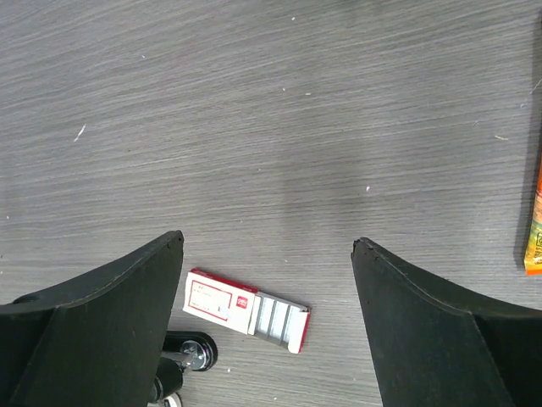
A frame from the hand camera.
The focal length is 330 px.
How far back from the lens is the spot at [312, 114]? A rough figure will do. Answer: 11 inches or so.
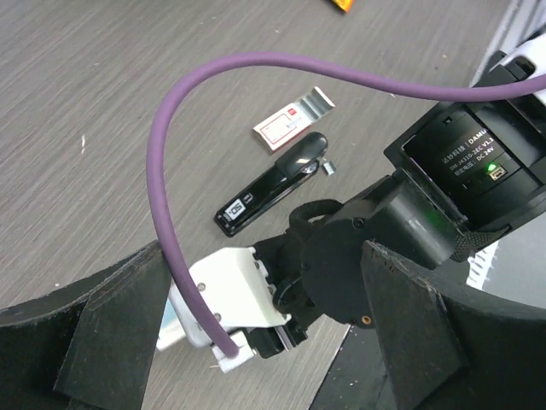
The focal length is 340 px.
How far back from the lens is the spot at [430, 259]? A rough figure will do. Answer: 6 inches or so.
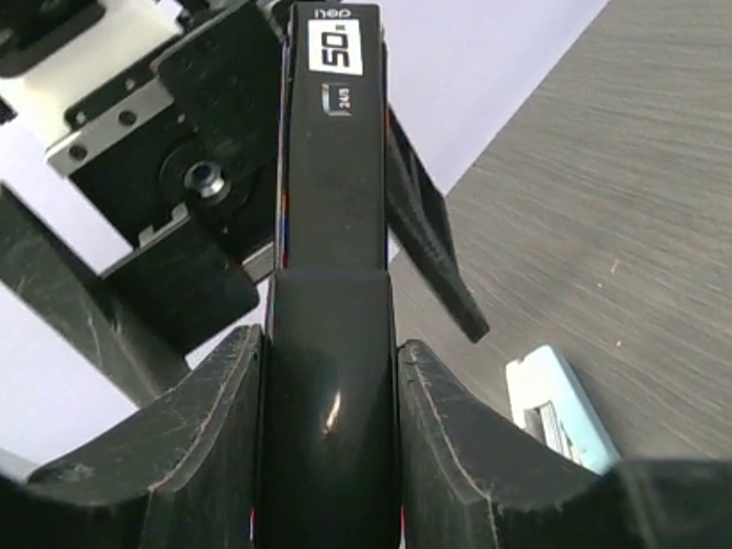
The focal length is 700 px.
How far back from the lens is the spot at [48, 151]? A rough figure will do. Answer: 9 inches or so.
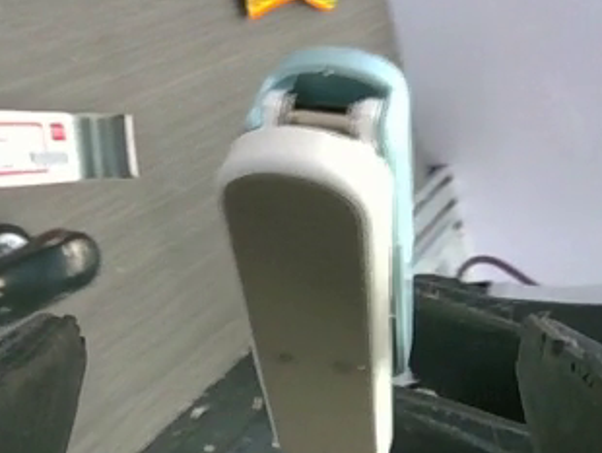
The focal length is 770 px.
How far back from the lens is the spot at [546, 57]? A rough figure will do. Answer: 31 inches or so.
